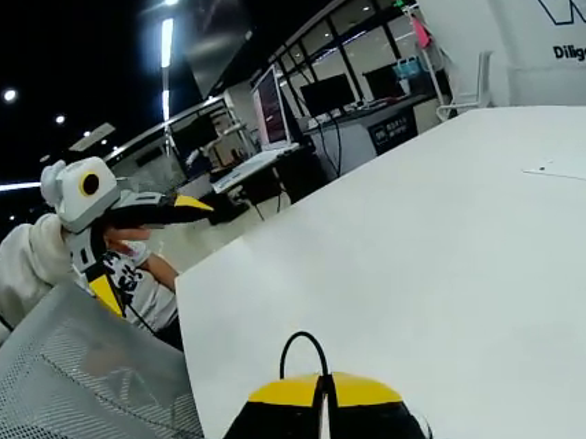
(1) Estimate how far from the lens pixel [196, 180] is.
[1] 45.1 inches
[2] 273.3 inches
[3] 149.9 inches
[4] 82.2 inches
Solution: [3]
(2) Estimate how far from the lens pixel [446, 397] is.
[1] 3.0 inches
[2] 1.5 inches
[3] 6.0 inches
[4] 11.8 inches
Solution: [3]
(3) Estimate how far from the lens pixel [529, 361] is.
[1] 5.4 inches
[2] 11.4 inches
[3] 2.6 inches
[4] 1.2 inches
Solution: [1]
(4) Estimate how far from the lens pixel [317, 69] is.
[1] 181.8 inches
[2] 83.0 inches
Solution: [1]
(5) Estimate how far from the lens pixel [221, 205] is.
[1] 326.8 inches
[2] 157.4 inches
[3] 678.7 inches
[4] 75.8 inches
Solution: [2]
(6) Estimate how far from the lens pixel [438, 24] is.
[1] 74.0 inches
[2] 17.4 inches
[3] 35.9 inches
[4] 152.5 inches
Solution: [1]
